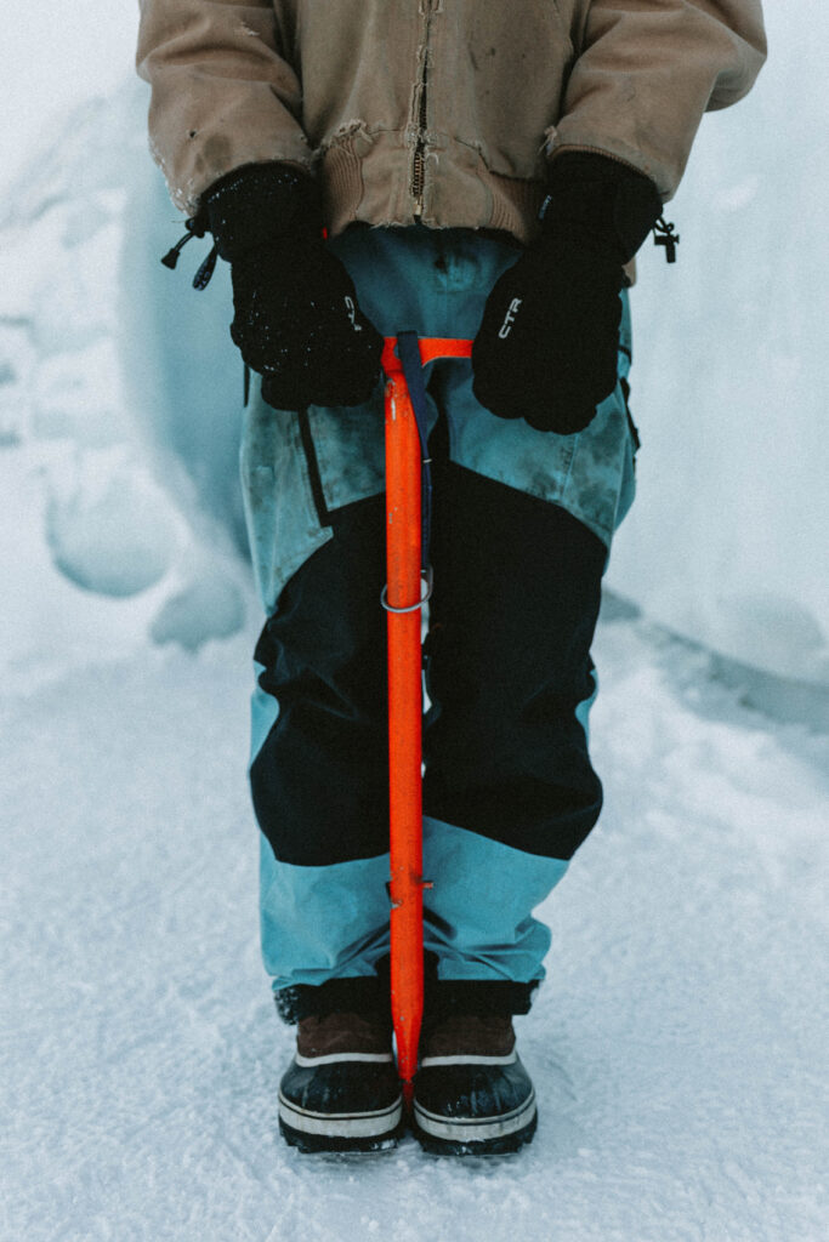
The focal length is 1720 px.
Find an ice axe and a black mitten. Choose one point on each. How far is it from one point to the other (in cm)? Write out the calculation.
Ice axe: pixel (408, 667), depth ≈ 163.0 cm
Black mitten: pixel (565, 298), depth ≈ 154.0 cm
Difference across the image ≈ 36.1 cm
Depth difference = 163.0 − 154.0 = 9.0 cm
Total distance = √(difference across the image² + depth difference²) = √(36.1² + 9.0²) = 37.2 cm
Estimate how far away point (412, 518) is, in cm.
160.9
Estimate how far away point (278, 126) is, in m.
1.58
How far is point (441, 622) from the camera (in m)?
1.69
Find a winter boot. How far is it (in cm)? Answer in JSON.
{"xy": [342, 1086], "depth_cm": 162.8}
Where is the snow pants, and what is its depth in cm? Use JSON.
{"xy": [471, 649], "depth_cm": 166.2}
